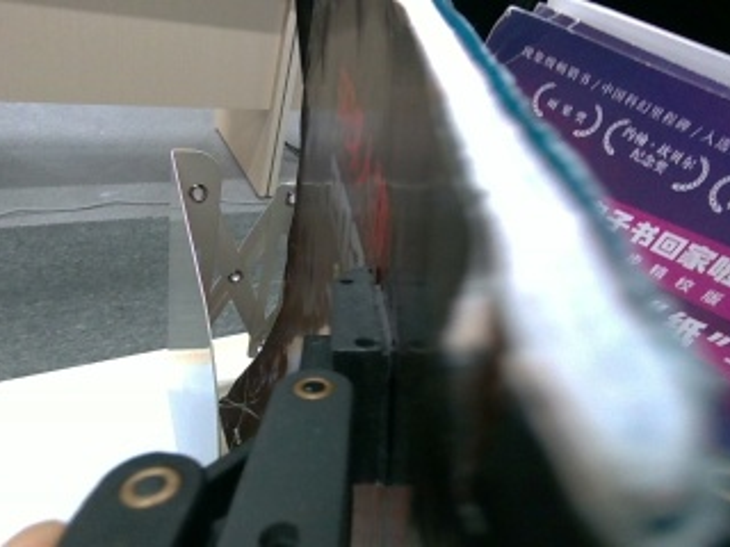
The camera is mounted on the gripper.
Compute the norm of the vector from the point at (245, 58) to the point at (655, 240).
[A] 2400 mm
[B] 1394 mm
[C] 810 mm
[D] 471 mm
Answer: B
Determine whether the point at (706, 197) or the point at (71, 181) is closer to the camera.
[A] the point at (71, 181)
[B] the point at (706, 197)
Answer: B
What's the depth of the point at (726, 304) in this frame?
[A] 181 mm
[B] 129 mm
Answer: A
